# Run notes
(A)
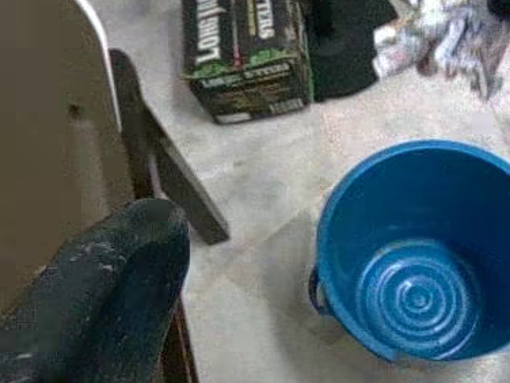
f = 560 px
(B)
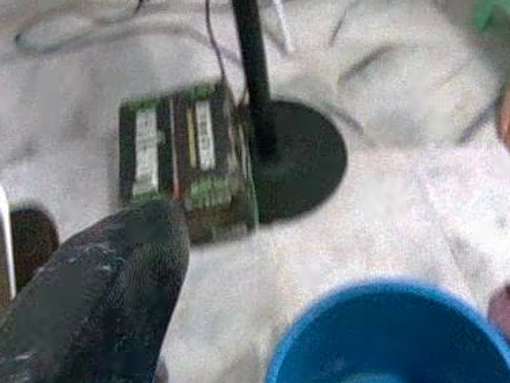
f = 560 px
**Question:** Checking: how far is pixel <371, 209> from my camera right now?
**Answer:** About 92.7 cm.

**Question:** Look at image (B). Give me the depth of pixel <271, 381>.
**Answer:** About 55.8 cm.

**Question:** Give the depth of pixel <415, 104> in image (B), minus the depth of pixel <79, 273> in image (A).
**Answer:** 97.9 cm.

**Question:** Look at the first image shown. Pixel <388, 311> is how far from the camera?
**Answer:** About 77.7 cm.

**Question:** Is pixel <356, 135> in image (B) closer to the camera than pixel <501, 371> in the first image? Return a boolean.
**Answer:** False

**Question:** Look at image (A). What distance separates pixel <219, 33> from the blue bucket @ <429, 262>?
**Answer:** About 48.2 cm.

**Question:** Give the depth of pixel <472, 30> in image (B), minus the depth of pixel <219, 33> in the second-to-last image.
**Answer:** 27.6 cm.

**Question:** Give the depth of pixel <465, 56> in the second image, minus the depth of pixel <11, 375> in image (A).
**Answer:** 105.9 cm.

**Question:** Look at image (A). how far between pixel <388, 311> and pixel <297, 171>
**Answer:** About 27.4 cm.

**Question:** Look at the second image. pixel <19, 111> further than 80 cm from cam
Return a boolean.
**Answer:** True

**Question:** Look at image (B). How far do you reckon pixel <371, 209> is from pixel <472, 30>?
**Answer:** About 52.7 cm.

